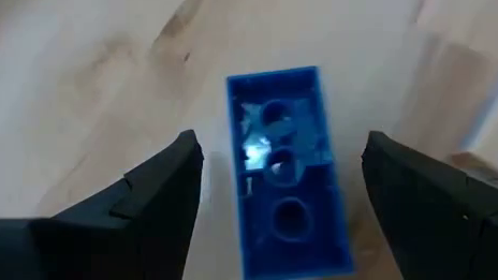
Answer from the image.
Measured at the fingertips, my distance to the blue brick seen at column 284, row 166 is 6 mm.
